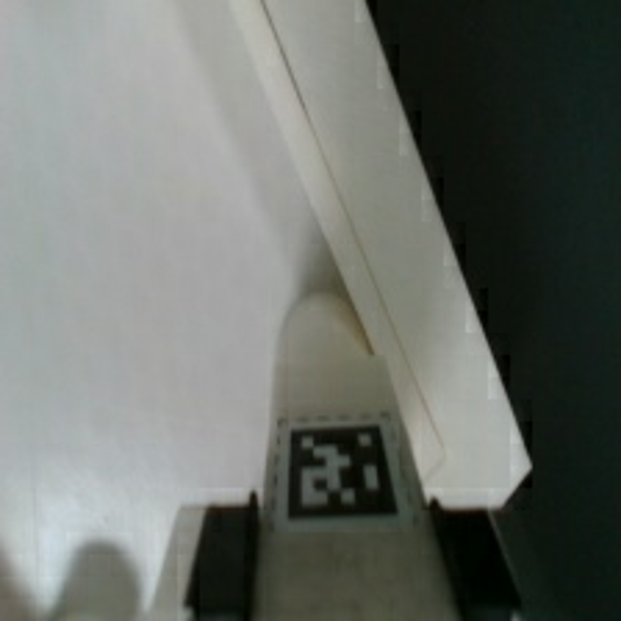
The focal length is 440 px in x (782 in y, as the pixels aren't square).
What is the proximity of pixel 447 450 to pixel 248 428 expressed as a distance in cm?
6.7

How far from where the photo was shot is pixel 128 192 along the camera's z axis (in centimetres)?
13.7

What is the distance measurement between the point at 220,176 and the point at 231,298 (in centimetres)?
2.3

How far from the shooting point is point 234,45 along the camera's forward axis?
5.13 inches

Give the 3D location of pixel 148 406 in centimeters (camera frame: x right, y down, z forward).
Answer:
(-5.7, 1.9, 15.0)

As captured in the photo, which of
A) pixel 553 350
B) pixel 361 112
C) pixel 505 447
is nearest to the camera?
pixel 361 112

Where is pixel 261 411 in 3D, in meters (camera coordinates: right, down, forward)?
(-0.019, 0.021, 0.152)

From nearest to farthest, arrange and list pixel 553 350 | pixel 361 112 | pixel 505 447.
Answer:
pixel 361 112 → pixel 505 447 → pixel 553 350

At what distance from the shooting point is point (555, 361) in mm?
160

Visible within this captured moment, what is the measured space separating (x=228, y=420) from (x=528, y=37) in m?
0.120

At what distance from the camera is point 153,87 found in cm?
13.1

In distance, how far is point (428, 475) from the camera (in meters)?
0.133

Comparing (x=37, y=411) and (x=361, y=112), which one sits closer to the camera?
(x=361, y=112)

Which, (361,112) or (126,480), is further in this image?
(126,480)

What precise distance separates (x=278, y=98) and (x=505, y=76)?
0.252ft

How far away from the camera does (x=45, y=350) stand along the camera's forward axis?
144 millimetres

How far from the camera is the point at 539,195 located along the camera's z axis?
0.148m

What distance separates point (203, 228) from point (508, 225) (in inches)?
4.00

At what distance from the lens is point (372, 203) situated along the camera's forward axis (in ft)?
0.382

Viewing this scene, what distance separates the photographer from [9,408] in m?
0.147

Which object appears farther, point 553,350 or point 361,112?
point 553,350

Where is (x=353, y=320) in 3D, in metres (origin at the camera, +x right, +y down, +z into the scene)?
(0.012, 0.003, 0.140)

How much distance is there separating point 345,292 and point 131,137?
7.2 centimetres
